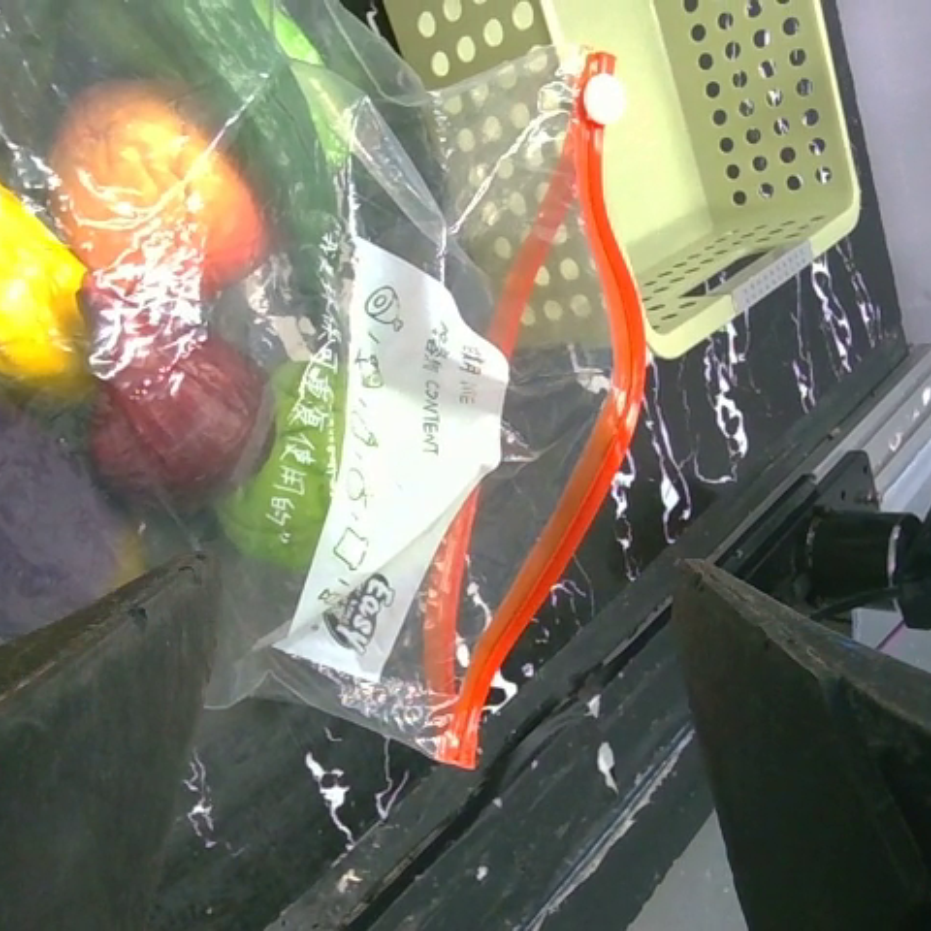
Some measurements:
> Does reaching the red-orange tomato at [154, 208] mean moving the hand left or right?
left
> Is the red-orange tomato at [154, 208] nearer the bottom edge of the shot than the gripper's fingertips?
no
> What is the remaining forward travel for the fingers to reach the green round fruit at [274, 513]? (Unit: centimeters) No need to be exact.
5 centimeters
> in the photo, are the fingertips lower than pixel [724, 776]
no
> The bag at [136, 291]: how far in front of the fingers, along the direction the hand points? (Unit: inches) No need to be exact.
3 inches
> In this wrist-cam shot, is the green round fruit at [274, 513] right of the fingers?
no
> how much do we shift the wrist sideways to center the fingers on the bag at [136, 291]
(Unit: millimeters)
left 78 millimeters
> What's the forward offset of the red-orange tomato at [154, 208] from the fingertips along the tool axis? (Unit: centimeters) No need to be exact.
11 centimeters
